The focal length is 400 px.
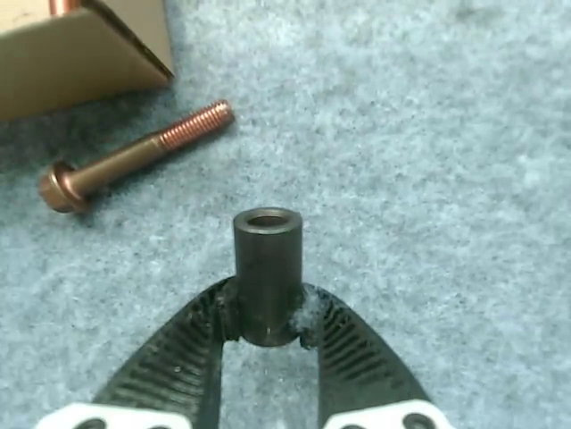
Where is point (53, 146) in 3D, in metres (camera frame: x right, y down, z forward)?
(-0.096, -0.027, 0.161)

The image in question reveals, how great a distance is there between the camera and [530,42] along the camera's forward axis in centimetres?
14.1

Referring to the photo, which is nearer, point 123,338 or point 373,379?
point 373,379

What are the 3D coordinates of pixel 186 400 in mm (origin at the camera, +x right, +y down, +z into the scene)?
(-22, 36, 79)

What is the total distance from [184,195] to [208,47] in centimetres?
5.7

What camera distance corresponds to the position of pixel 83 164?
0.159 metres

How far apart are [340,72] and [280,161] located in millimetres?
39

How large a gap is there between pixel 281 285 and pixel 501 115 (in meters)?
0.099

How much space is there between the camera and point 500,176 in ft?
0.461

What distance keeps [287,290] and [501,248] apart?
0.080m

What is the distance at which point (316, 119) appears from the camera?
0.488ft

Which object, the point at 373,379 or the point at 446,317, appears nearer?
the point at 373,379

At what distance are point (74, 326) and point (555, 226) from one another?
0.591 ft

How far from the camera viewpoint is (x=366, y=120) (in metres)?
0.146

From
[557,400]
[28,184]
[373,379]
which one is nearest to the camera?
[373,379]

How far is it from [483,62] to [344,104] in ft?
0.164

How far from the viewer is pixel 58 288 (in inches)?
6.23

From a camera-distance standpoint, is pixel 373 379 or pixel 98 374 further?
pixel 98 374

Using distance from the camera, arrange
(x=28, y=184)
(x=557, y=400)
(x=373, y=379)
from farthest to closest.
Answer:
(x=28, y=184) > (x=557, y=400) > (x=373, y=379)

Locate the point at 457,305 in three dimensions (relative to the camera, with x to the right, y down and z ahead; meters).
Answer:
(0.056, 0.031, 0.140)

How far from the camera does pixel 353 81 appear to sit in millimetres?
148

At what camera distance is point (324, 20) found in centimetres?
15.0

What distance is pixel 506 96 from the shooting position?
0.141m
